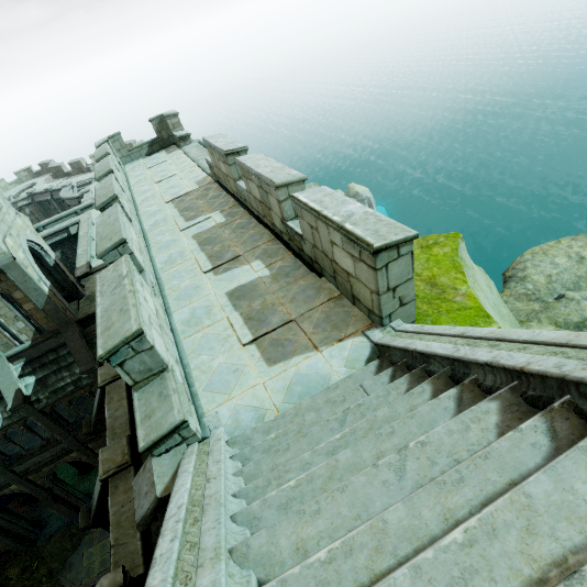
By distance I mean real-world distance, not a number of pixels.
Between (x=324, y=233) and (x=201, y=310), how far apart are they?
2.71m

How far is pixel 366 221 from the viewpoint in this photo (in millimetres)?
4714

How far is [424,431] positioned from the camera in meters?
2.68

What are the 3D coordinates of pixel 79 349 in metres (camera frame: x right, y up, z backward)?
(-9.42, -2.45, -14.81)

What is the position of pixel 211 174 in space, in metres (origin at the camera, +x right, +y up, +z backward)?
(-2.84, 4.07, -12.20)

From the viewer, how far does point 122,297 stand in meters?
4.79

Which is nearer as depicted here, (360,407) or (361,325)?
(360,407)

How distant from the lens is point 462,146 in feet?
256

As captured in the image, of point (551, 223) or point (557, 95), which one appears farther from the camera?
point (557, 95)

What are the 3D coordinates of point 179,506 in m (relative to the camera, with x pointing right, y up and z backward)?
(-0.95, -1.78, -2.78)

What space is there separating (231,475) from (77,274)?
20124mm

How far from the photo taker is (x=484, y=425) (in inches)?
93.3

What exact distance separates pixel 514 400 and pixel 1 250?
16177mm

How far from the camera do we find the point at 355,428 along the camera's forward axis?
3.06 meters

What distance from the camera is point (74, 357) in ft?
48.4

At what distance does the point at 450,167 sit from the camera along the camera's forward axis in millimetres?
69278

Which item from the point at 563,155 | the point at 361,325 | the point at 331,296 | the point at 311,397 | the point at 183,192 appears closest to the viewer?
the point at 311,397

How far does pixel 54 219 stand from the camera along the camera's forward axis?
29034 millimetres

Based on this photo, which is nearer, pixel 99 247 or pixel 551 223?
pixel 99 247

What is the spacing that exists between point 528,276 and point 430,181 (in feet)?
187

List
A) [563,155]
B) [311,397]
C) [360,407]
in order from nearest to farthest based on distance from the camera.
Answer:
1. [360,407]
2. [311,397]
3. [563,155]

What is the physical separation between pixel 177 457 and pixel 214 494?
60.7 inches

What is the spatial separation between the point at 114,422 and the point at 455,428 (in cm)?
1049
